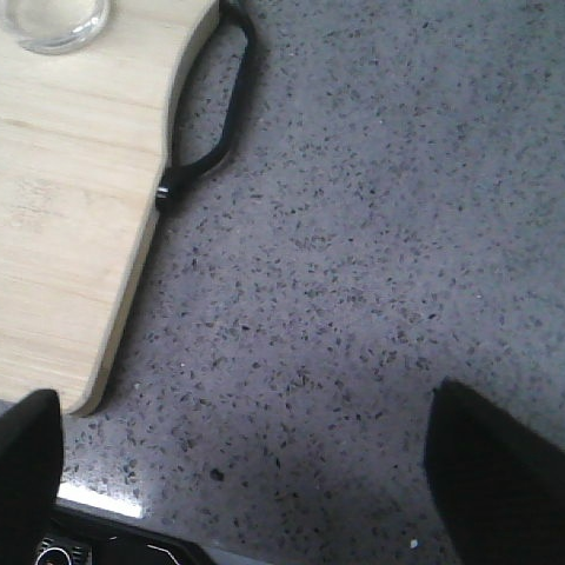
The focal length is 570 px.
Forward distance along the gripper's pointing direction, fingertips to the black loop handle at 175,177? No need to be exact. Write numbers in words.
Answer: Five inches
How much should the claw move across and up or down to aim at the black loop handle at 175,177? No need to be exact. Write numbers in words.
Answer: Left one inch and up one inch
